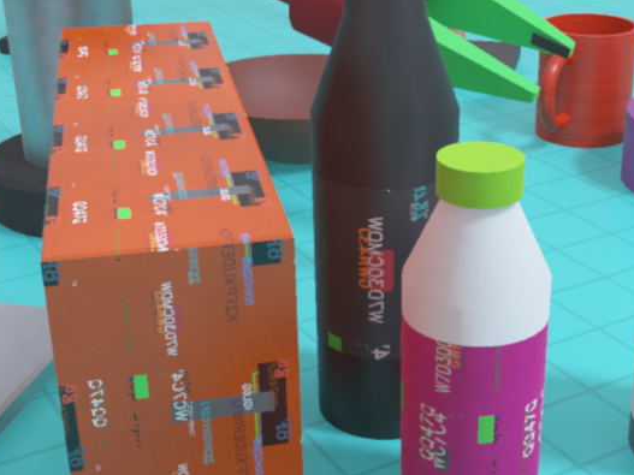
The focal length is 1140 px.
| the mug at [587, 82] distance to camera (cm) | 78.9 |
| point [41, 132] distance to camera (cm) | 68.7 |
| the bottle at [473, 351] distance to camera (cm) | 38.6 |
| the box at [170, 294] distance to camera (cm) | 26.7 |
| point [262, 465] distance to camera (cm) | 29.1 |
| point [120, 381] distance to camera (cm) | 27.4 |
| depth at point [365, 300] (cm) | 46.1 |
